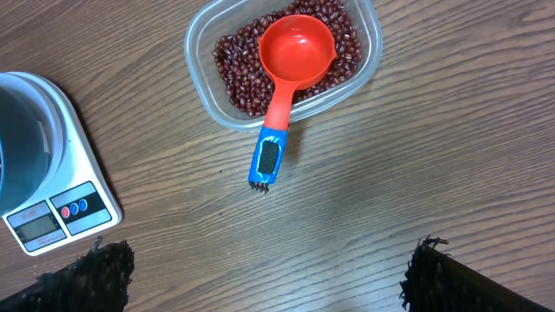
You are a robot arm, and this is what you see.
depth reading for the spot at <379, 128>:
0.299 m
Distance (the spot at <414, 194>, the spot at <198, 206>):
0.244 m
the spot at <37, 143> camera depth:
0.294 m
